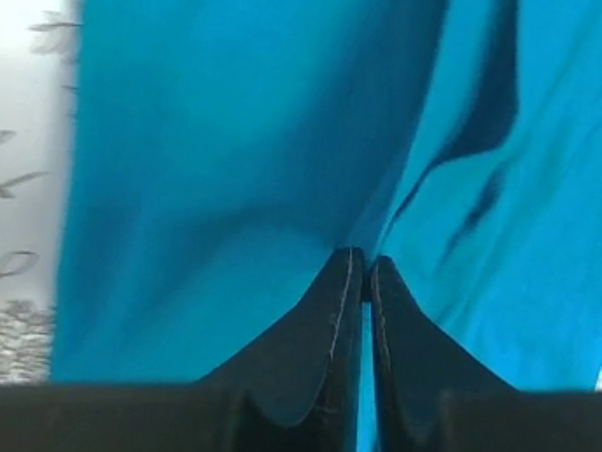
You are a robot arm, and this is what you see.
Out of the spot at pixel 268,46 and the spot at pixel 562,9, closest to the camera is the spot at pixel 268,46.
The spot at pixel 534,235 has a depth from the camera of 21.7 centimeters.
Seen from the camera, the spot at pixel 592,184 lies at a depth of 22.1 centimeters.
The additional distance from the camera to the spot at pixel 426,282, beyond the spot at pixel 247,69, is 4.5 centimeters.
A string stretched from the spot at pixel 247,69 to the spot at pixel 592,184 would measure 13.0 centimeters.
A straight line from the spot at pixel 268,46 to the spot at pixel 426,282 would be 8.5 centimeters long.
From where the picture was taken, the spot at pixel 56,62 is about 14.0 centimeters away.
